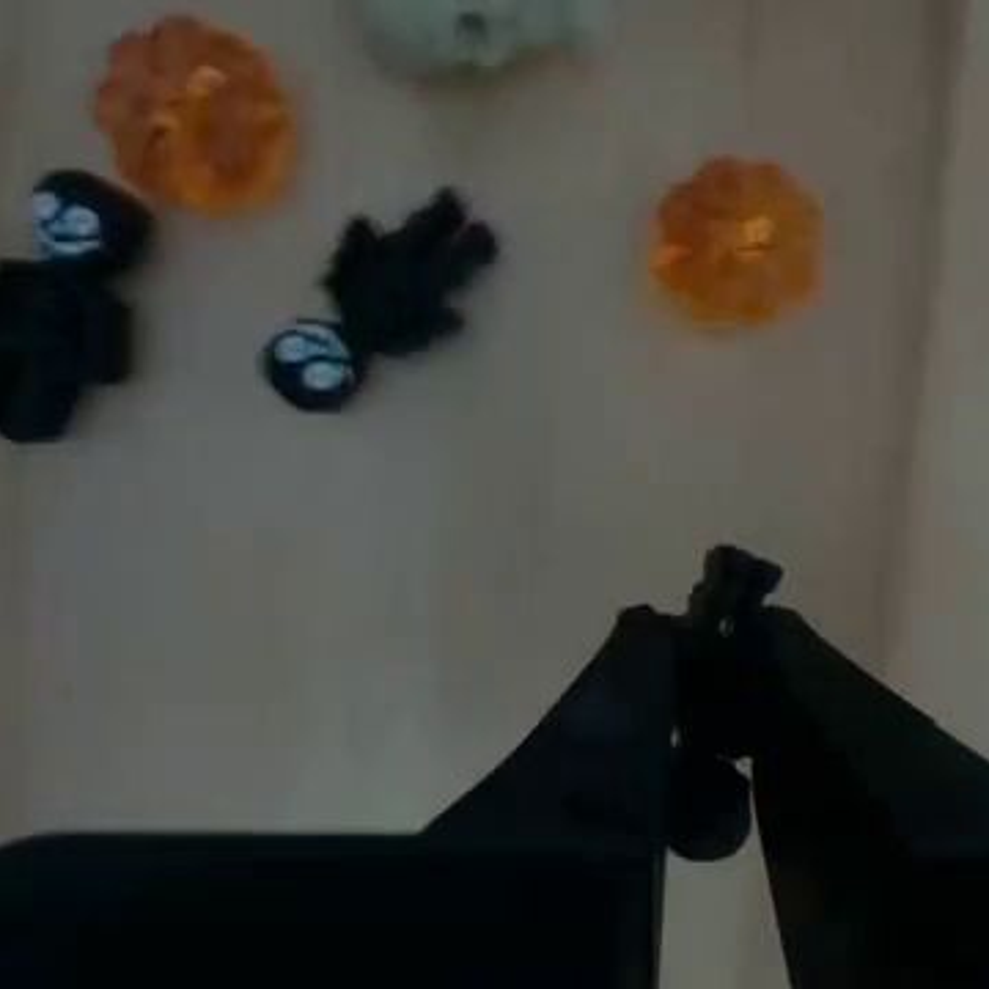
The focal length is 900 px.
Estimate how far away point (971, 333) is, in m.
0.134
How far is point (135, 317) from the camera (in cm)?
12.2
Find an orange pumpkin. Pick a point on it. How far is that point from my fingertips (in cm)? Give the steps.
Where the fingertips would meet: at (695, 653), depth ≈ 10.9 cm
Orange pumpkin: at (193, 108), depth ≈ 11.4 cm
Forward = object depth - fingertip depth = 11.4 - 10.9 = 0.5 cm
Right of the fingertips ≈ -6.4 cm
Down from the fingertips ≈ -6.9 cm
Distance = √(forward² + right² + down²) = √(0.5² + (-6.4)² + (-6.9)²) = 9.4 cm
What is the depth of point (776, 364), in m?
0.131
